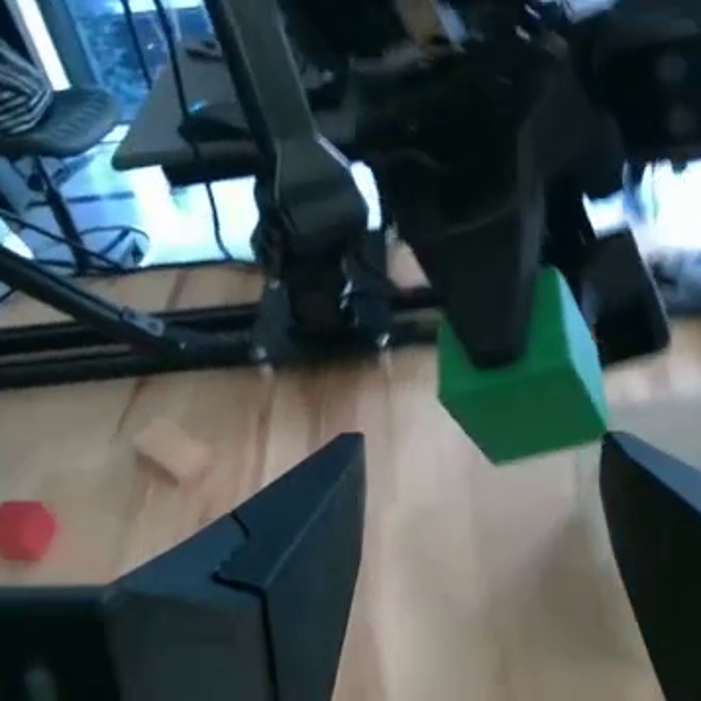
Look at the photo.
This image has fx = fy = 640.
<question>Which way, right or left in the camera's view, would the green block seen at 525,407 move if kicked on the side turned away from the red block seen at 18,535?</question>
<answer>left</answer>
<question>Dragging both straight at the camera, does the red block seen at 18,535 reach it before the green block seen at 525,407?</question>
<answer>no</answer>
<question>If the arm adds an item to the right end of the row formed by the red block seen at 18,535 and the green block seen at 525,407, which one does it go next to, the red block seen at 18,535 or the green block seen at 525,407?</question>
<answer>the green block</answer>
<question>Suppose the image is mirrored top-to-bottom; is the green block seen at 525,407 then positioned lower in it than the red block seen at 18,535?</question>
<answer>yes</answer>
<question>If pixel rows were numbered from the bottom of the photo upward, which of the red block seen at 18,535 or the green block seen at 525,407 would sit on a higher-numbered row?</question>
<answer>the green block</answer>
<question>If depth keying removed only the more distant of the green block seen at 525,407 and the red block seen at 18,535, would the red block seen at 18,535 stay in the picture?</question>
<answer>no</answer>
